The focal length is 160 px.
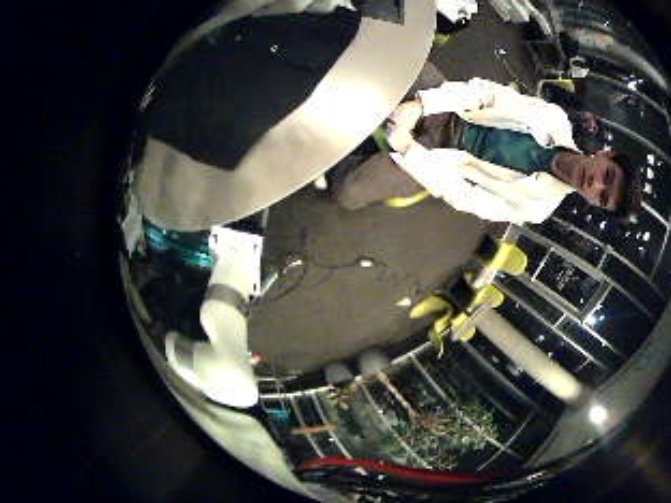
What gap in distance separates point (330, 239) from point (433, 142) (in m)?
0.967

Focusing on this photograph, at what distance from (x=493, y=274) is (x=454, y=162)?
3253 millimetres

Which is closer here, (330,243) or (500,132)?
(500,132)

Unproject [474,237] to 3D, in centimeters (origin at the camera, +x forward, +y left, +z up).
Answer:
(169.9, -191.1, 12.3)

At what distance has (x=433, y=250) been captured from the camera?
1.606 metres

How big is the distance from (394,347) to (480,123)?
363.4cm

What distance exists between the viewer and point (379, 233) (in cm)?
131.7

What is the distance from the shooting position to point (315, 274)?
1.432 m

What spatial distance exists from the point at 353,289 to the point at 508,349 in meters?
3.007

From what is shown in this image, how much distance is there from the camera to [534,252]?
1647mm

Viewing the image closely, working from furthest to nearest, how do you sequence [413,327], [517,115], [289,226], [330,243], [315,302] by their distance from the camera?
[413,327] > [315,302] > [330,243] > [289,226] > [517,115]

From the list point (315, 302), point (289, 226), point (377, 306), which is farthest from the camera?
point (377, 306)

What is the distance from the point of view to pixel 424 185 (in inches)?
19.10

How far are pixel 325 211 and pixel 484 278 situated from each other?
3.220 m

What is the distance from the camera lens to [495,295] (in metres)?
1.786

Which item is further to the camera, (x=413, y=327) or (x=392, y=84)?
(x=413, y=327)

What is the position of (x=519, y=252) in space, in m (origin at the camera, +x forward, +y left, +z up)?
(1.340, -2.598, -0.182)

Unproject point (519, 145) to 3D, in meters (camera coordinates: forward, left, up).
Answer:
(0.187, -0.513, 0.308)

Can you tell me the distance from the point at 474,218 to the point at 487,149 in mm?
1718

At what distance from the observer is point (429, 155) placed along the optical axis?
404 millimetres

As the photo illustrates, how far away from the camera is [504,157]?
248 millimetres

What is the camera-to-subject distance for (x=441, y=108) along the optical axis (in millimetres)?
313

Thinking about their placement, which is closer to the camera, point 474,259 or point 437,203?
point 437,203
